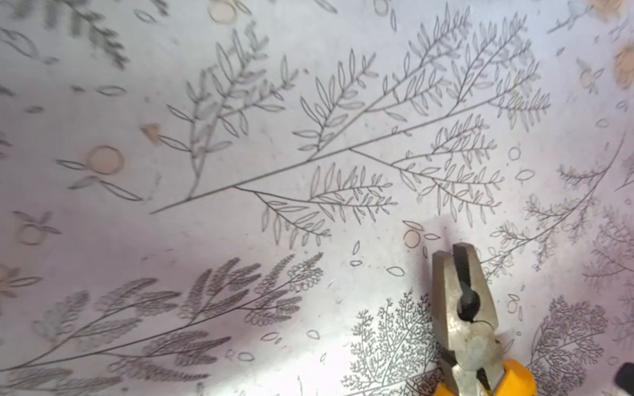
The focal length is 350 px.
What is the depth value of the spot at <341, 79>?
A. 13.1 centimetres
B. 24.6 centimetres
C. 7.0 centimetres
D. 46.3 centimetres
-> A
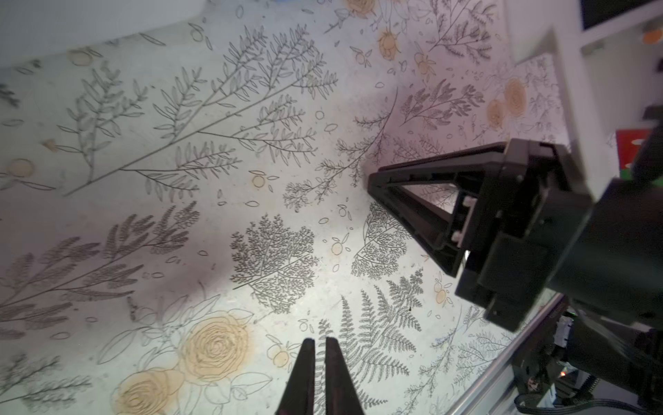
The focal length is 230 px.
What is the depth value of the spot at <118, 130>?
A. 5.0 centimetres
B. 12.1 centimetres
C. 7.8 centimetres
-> B
